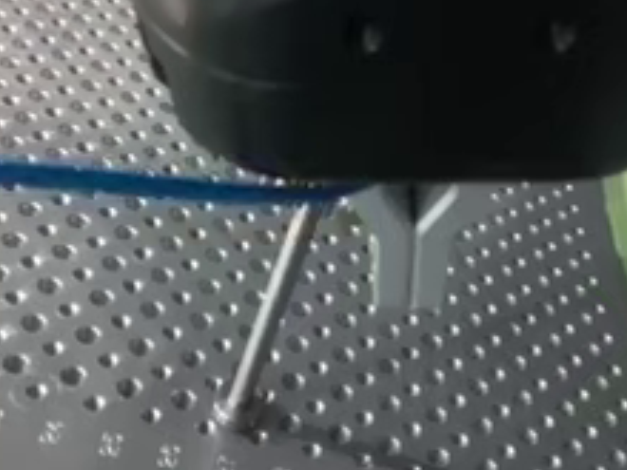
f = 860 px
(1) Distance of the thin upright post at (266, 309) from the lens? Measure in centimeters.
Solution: 28.3 centimeters
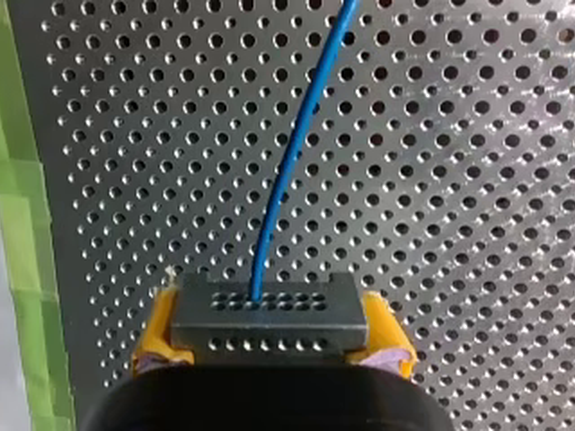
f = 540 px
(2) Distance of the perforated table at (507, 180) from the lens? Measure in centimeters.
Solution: 34.8 centimeters
